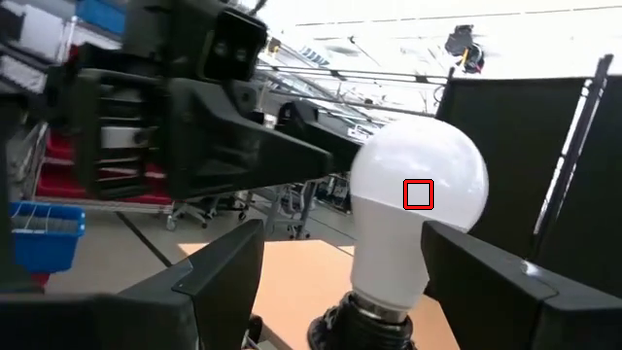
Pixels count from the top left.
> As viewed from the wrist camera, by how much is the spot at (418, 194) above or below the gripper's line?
up by 0.5 centimetres
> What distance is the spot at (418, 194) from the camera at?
approx. 12.5 centimetres
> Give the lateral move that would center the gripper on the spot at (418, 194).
right by 3.1 centimetres
